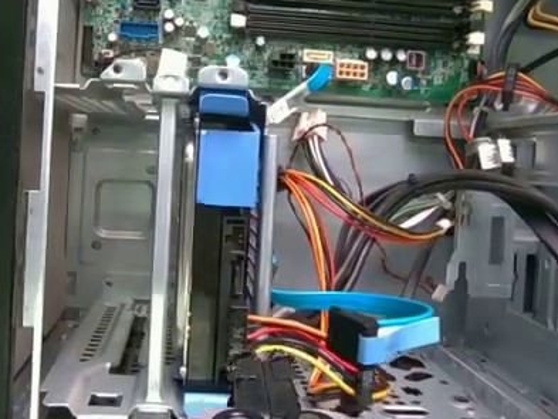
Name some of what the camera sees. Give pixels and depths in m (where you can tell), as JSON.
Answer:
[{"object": "disk", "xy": [225, 286], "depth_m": 0.205}, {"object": "flat blue data cable", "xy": [391, 328]}, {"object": "metal drive cage", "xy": [107, 314], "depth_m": 0.312}]

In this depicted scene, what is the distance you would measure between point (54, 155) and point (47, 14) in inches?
5.29

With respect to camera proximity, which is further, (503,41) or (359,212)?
(503,41)

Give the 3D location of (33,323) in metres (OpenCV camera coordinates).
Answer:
(-0.081, 0.038, 0.181)

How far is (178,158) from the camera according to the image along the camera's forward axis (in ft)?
0.661

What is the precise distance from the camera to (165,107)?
195 millimetres

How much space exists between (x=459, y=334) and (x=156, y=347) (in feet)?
0.788

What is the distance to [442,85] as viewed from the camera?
356 mm

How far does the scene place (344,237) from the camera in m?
0.317

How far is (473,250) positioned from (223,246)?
174 mm

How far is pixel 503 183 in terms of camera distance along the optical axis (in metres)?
0.287

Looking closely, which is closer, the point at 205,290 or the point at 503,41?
the point at 205,290

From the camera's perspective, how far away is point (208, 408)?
199 millimetres

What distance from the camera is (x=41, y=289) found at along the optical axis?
18.1 cm

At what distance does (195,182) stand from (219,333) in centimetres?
5.5

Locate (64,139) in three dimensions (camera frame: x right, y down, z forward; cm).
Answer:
(-12.6, -4.1, 31.8)

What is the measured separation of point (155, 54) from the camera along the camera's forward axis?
0.324m

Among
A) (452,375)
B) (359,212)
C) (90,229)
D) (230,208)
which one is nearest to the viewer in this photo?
(230,208)
